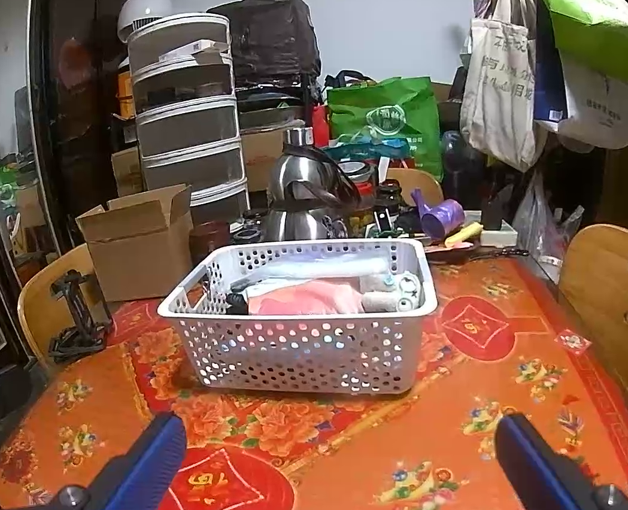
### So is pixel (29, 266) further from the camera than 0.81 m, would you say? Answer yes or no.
yes

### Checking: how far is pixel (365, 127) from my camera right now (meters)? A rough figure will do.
1.16

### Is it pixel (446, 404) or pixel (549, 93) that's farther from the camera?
pixel (549, 93)

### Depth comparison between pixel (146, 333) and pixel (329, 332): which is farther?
pixel (146, 333)

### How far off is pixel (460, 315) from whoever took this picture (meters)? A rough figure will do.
0.53

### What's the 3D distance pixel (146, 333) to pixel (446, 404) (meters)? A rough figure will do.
0.48

